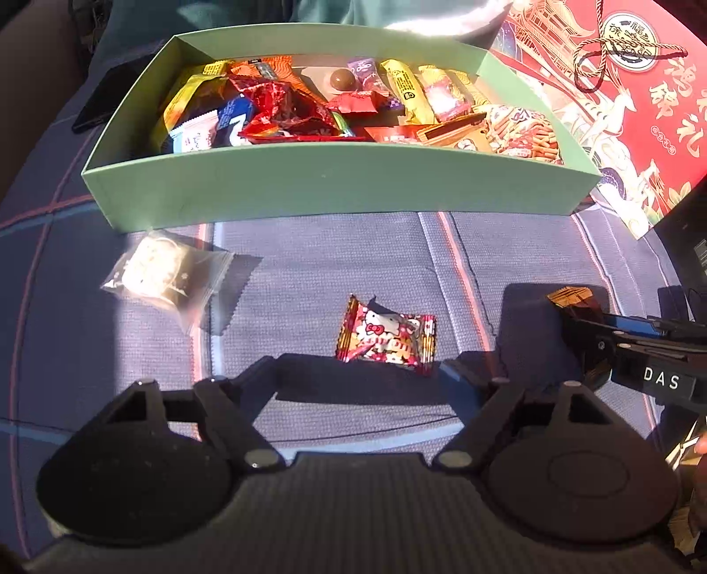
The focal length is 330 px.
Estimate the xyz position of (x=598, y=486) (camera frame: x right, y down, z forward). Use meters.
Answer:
(0.046, 0.039, 0.040)

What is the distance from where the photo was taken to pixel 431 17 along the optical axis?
0.395 meters

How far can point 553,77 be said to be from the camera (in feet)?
0.969

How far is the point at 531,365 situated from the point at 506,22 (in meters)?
0.430

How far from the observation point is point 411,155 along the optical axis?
0.177m

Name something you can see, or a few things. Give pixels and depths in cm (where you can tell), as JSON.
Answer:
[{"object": "red Hello Kitty candy packet", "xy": [389, 338], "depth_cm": 16.5}, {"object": "dark phone-like slab", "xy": [106, 95], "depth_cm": 25.3}, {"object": "cord", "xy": [603, 61]}, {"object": "pale snack", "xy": [164, 274], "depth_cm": 15.7}, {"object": "green box", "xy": [336, 186], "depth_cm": 19.0}]

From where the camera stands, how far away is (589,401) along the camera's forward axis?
0.240ft

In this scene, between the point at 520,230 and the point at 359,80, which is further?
the point at 359,80

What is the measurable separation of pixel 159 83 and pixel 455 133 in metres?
0.268

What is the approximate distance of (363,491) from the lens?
0.164ft

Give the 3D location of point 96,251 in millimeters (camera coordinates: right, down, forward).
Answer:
(-178, -21, 172)

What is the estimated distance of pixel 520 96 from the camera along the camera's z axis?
293 mm

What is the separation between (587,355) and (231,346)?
0.217 meters

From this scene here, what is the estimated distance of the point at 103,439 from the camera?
52mm

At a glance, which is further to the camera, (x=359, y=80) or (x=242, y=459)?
(x=359, y=80)

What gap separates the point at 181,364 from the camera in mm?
153

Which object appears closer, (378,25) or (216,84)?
(216,84)

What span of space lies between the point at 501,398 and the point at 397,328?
3.43 inches
